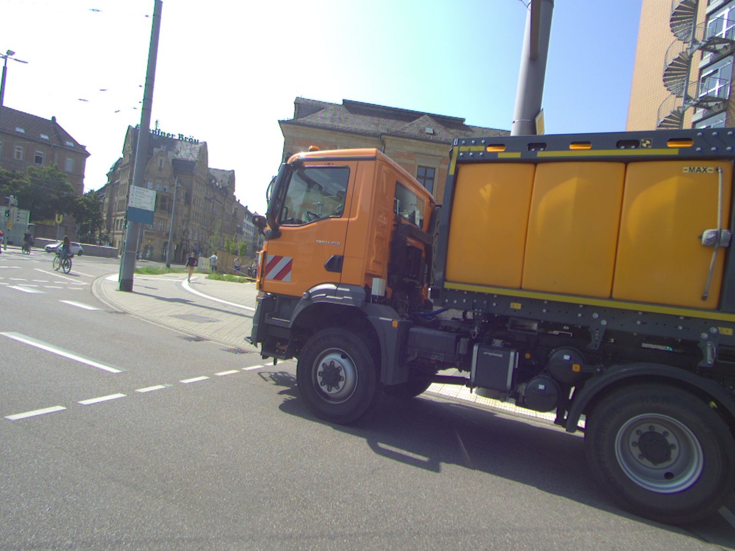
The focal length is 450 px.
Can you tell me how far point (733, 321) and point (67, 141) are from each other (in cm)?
9045

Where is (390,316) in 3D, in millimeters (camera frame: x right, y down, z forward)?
(245, 408, 4731)

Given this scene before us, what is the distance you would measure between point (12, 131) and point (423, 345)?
85761 millimetres

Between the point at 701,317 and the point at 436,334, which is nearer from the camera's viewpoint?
the point at 701,317

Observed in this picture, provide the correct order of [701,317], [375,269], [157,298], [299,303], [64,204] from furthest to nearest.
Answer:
1. [64,204]
2. [157,298]
3. [299,303]
4. [375,269]
5. [701,317]

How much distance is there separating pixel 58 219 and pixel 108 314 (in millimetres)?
69822

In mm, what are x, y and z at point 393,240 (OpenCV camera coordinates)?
(306, -385, 5286)

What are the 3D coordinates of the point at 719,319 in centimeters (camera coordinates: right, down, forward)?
(271, 33, 349)

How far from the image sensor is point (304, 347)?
608 centimetres

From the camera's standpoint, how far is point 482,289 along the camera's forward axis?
14.1 ft

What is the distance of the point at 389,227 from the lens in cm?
514

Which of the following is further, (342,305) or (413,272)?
(413,272)

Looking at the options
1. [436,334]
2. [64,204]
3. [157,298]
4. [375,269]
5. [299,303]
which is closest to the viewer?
[436,334]

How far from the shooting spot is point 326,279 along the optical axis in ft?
17.0

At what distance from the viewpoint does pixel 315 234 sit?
5279 mm

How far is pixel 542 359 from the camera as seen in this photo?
4510 millimetres

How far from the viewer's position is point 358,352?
4.89m

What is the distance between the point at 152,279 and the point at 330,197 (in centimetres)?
2238

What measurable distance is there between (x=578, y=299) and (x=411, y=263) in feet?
6.53

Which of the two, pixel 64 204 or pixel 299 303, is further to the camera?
pixel 64 204

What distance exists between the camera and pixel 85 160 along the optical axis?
248 ft

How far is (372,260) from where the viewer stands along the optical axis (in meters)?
4.93

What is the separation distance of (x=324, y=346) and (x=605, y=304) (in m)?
2.84
